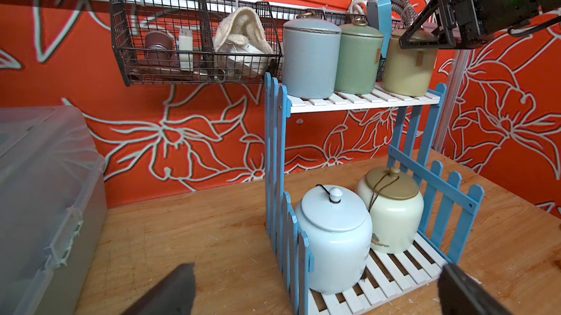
**What's the along-axis gap between the gripper tips and the blue-grey jar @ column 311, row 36?
A) 25.5 centimetres
B) 42.3 centimetres
C) 15.3 centimetres**
A)

**For the hand to aim right at the blue-grey jar, up or down according to its camera?
A) down
B) up**
B)

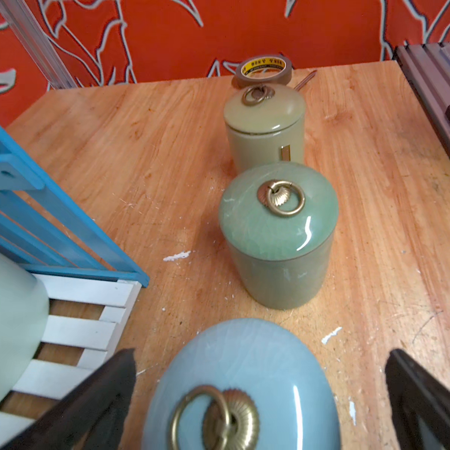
**What's the along-axis gap between the gripper tips and the large cream canister @ column 264, row 113?
A) 10.1 centimetres
B) 17.7 centimetres
C) 3.3 centimetres
D) 5.8 centimetres**
B)

**For the hand to aim right at the large cream canister @ column 264, row 113, up or down according to its camera?
A) down
B) up**
B)

